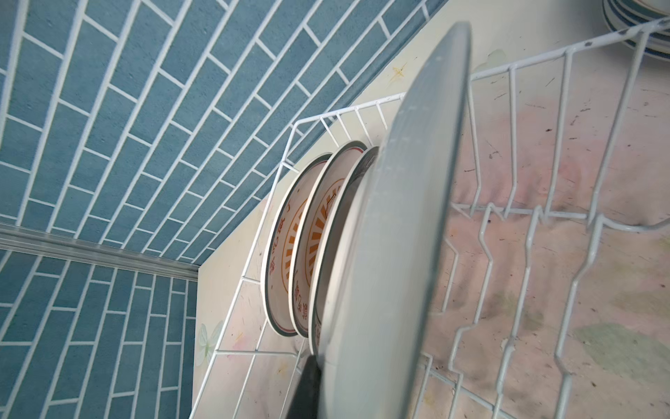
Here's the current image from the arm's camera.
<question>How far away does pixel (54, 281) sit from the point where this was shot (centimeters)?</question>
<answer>The camera is 48.0 cm from pixel (54, 281).</answer>
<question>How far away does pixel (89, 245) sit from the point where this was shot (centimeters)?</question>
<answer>The camera is 53.4 cm from pixel (89, 245).</answer>
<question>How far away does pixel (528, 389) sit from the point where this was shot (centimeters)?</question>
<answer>The camera is 18.3 cm from pixel (528, 389).</answer>
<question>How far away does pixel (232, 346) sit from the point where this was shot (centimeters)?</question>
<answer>The camera is 45.3 cm from pixel (232, 346).</answer>
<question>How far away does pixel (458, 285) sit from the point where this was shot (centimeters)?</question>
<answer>The camera is 23.4 cm from pixel (458, 285).</answer>
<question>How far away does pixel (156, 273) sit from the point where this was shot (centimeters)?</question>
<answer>The camera is 62.6 cm from pixel (156, 273).</answer>
